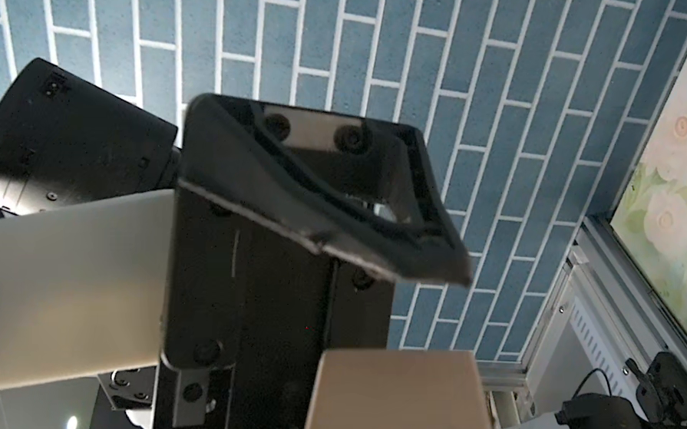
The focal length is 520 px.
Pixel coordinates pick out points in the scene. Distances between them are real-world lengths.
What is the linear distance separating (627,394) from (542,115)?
308 mm

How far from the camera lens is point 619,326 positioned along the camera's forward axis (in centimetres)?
59.8

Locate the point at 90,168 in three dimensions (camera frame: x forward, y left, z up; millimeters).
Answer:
(193, 89, 16)

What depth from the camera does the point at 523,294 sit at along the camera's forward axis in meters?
0.747

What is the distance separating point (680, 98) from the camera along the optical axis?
52.3cm

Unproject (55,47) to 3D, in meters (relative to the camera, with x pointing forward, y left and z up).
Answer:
(0.531, 0.285, 0.157)

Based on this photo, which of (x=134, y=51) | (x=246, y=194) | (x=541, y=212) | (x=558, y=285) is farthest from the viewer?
(x=558, y=285)

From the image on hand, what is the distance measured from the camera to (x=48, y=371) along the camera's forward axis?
0.141 m

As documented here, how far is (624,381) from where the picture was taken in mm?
581

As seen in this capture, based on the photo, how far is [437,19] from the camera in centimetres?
52.6

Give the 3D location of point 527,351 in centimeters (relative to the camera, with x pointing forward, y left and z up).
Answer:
(80.7, -29.1, -19.6)

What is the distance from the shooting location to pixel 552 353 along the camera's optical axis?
0.746m

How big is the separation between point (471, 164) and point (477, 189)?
0.036m

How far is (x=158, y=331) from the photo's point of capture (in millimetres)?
143

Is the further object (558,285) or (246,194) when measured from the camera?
(558,285)

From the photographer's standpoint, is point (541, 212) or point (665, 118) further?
point (541, 212)

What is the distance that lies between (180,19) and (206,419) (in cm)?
46.7

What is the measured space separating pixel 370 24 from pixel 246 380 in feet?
1.488

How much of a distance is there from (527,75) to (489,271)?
0.271 meters

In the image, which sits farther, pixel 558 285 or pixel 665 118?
pixel 558 285

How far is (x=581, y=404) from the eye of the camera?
43.9 centimetres

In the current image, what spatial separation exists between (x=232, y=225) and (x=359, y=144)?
0.043m

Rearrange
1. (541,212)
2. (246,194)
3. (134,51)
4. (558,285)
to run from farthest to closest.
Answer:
(558,285) > (541,212) > (134,51) > (246,194)
